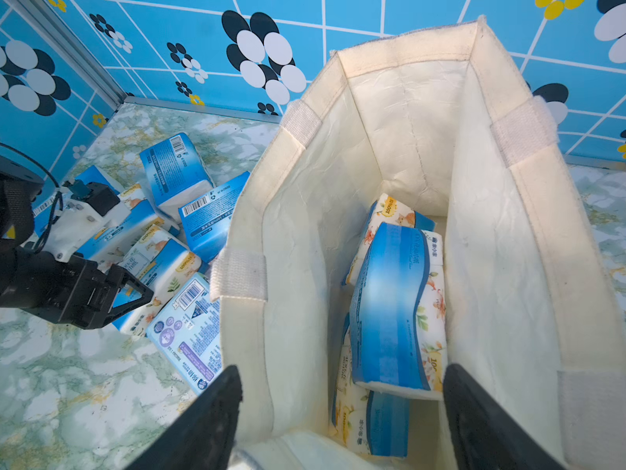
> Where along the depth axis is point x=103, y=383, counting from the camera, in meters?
~0.421 meters
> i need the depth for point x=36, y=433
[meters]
~0.408 meters
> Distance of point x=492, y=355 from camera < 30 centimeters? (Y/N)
Y
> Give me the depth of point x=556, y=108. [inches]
~16.3 inches
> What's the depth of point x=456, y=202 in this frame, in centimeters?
~22.4 centimeters
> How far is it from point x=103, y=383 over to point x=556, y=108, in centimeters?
~83.7 centimeters
